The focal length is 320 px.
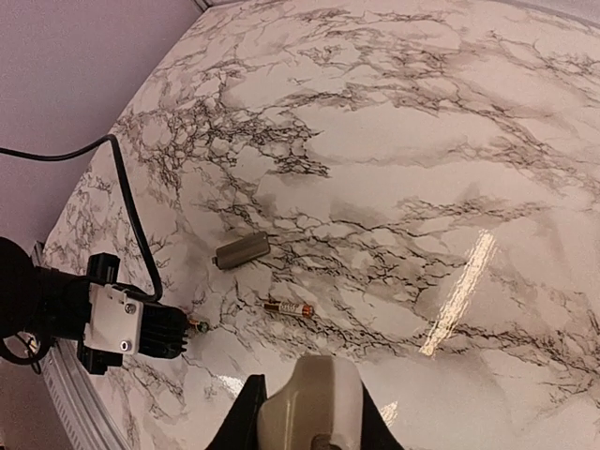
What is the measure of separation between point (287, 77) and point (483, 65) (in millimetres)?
241

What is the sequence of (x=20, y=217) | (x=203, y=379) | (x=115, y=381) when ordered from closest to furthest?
(x=203, y=379) < (x=115, y=381) < (x=20, y=217)

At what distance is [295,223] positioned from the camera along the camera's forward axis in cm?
30.0

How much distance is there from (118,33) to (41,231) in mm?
499

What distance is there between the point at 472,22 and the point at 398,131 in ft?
0.64

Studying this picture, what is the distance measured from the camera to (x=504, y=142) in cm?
23.4

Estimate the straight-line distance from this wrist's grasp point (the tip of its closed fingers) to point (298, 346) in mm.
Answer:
167

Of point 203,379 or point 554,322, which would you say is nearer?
point 554,322

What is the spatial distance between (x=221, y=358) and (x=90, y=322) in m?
0.12

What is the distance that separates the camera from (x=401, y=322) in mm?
224

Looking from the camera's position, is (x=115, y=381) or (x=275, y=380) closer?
(x=275, y=380)

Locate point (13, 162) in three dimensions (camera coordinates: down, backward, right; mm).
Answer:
(-130, -509, -604)

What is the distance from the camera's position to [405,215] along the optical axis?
25.5 cm

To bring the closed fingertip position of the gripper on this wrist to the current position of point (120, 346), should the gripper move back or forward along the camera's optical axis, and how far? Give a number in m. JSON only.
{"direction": "forward", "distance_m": 0.097}

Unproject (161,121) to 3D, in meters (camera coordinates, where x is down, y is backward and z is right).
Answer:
(-0.171, -0.499, -0.222)

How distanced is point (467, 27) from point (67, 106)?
0.75 m

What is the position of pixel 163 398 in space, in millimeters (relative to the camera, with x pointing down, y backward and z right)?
(188, -291, -138)

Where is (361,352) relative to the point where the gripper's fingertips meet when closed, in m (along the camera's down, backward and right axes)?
(0.048, -0.135, 0.050)

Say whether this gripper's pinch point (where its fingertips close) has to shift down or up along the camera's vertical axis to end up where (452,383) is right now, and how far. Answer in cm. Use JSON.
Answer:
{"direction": "down", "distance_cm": 6.3}

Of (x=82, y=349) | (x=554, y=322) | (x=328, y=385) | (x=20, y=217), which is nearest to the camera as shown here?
(x=328, y=385)

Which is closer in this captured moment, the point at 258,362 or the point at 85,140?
the point at 258,362

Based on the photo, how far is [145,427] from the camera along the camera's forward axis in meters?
0.29

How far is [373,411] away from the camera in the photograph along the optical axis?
7.0 centimetres

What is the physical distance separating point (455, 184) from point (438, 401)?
0.17 meters

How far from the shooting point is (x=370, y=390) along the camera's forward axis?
0.702 feet

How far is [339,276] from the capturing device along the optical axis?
0.26m

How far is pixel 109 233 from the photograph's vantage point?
44.7 cm
